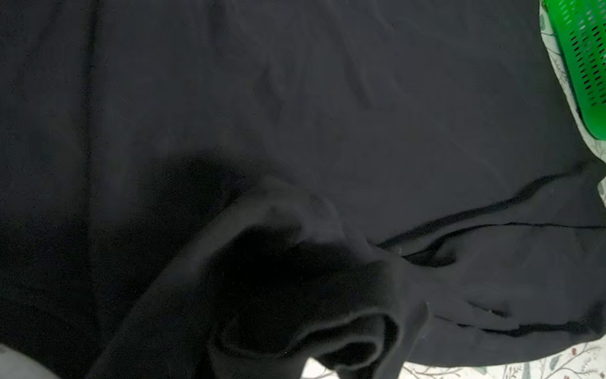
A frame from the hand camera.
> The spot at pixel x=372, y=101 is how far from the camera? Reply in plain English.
From the look of it, the spot at pixel x=372, y=101 is 0.281 m from the camera.
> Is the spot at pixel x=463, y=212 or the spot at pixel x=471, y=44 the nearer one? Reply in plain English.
Of the spot at pixel x=463, y=212 and the spot at pixel x=471, y=44, the one in front from the camera's view is the spot at pixel x=463, y=212.
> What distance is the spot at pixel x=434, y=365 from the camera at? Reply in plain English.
The camera is separated from the spot at pixel x=434, y=365 by 0.226 m.
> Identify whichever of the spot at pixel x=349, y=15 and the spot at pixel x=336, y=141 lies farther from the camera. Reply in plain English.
Of the spot at pixel x=349, y=15 and the spot at pixel x=336, y=141, the one with the larger depth is the spot at pixel x=349, y=15.
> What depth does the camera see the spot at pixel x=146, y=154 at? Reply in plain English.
From the viewpoint of this photo, the spot at pixel x=146, y=154 is 0.177 m away.
